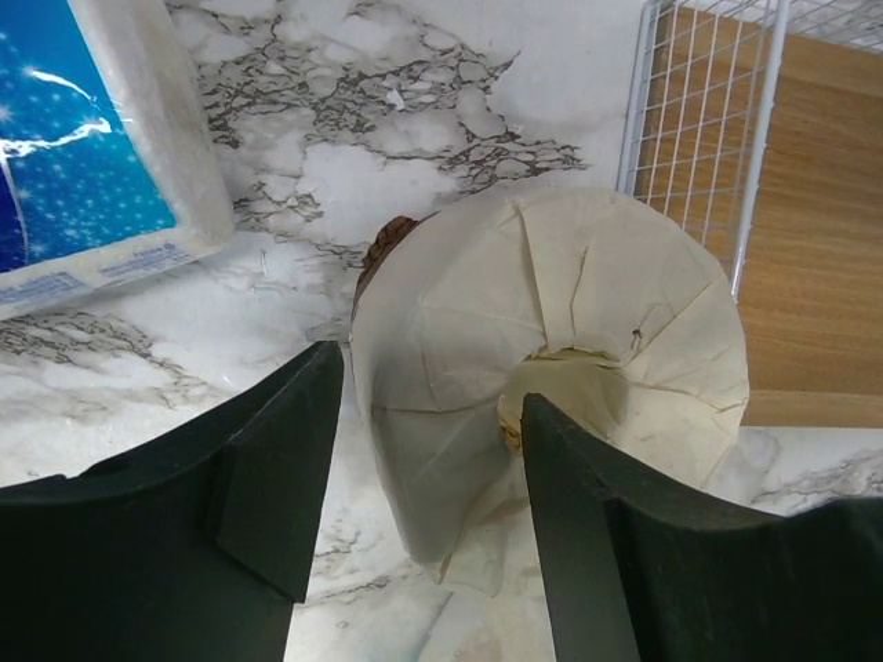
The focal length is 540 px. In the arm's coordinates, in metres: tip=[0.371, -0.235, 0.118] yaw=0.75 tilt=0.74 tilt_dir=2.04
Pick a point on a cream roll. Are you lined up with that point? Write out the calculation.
Cream roll: at (553, 331)
Where the gripper would land, going straight down: (422, 405)
Error right in the picture ≈ 0.030 m
Error up in the picture ≈ 0.022 m
Picture right, in the arm's axes = (cos(yaw), sin(yaw)) = (cos(0.75), sin(0.75)) = (0.732, 0.682)
Picture up, in the arm's axes = (-sin(yaw), cos(yaw)) = (-0.682, 0.732)
Move = error right * picture right + error up * picture up = 0.030 * (0.732, 0.682) + 0.022 * (-0.682, 0.732) = (0.007, 0.037) m
Target = tip + move = (0.371, -0.235) + (0.007, 0.037) = (0.378, -0.198) m
Distance to move = sqrt(0.007^2 + 0.037^2) = 0.038 m
Lined up (within 0.02 m)? 0.038 >= 0.02, so no
